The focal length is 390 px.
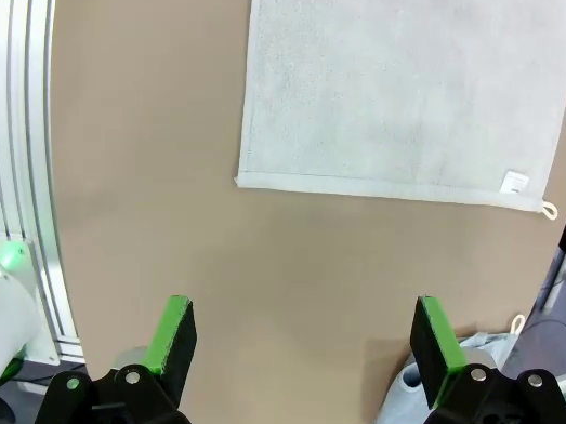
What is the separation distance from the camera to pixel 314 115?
33.3 cm

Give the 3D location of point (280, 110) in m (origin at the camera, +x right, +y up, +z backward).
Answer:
(-0.002, 0.086, -0.328)

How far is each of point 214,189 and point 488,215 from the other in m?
0.30

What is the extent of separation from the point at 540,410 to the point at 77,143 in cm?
36.5

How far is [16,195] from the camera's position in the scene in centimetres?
46.3

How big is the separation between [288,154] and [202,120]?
81mm

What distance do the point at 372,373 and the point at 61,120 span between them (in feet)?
1.51

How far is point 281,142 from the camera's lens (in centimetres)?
34.0

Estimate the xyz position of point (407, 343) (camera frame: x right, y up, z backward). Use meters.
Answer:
(0.155, -0.166, -0.457)

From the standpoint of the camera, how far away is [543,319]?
178.5cm

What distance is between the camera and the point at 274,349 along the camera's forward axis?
43.4 centimetres

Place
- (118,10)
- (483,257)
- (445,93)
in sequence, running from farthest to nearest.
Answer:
(483,257)
(445,93)
(118,10)

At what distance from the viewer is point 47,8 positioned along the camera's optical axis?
37.5cm

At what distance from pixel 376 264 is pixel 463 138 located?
6.21 inches

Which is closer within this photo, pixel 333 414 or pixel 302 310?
pixel 302 310

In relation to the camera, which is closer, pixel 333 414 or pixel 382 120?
pixel 382 120

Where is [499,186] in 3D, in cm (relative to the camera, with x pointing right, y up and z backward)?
(23.6, 2.7, -38.3)

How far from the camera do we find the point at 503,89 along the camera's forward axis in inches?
13.36

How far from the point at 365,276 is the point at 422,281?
7.3cm

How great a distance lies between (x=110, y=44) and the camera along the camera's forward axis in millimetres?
288

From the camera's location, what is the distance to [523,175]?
15.01 inches

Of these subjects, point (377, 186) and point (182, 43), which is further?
point (377, 186)

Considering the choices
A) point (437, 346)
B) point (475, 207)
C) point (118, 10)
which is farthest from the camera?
point (475, 207)
